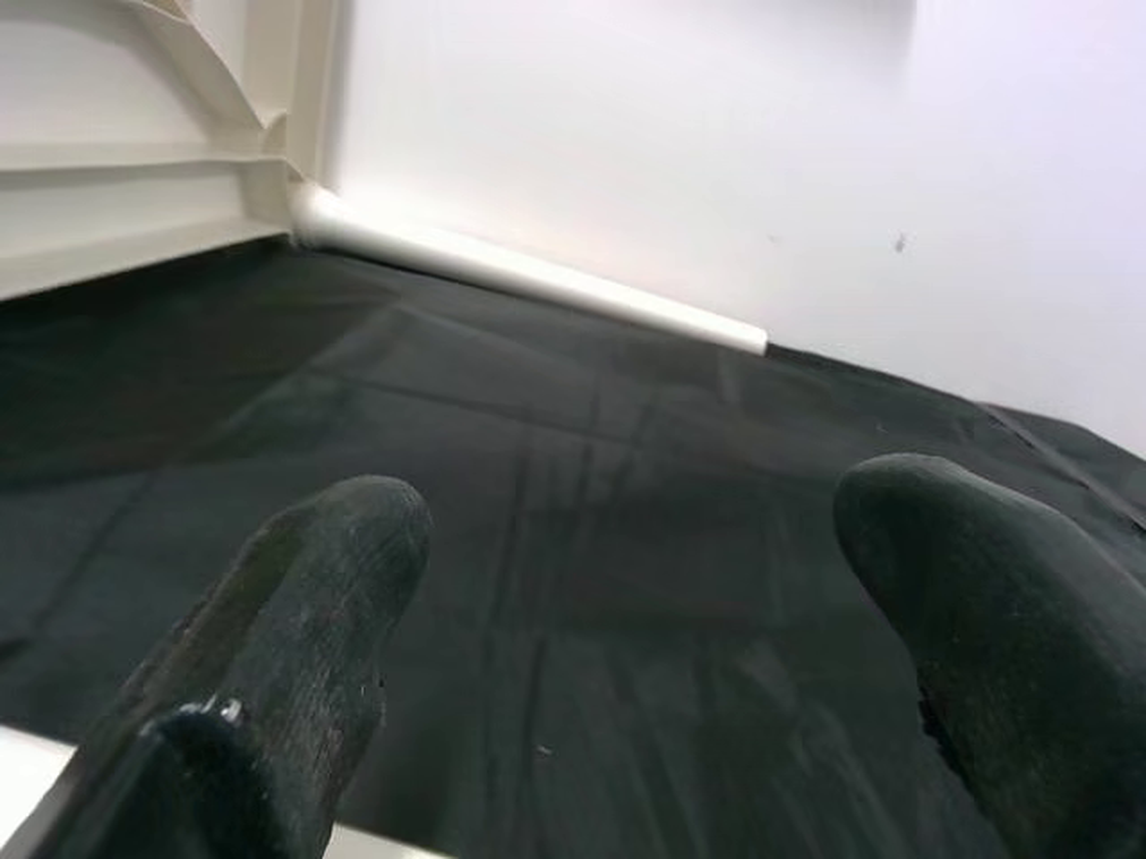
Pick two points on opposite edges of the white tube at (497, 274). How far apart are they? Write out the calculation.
True size ~ 31.9 cm
Opposite edges: (295, 210), (692, 337)
Size in the image = sqrt((692 - 295)**2 + (337 - 210)**2) = 417 px
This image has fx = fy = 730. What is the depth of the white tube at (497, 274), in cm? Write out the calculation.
Distance = focal length * true size / size in the image = 730 * 31.9 / 417 = 55.8 cm
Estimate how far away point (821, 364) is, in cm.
61.2
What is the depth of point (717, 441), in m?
0.409
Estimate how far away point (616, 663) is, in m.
0.206
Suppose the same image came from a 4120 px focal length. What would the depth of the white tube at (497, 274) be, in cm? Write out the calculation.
Distance = focal length * true size / size in the image = 4120 * 31.9 / 417 = 315.2 cm
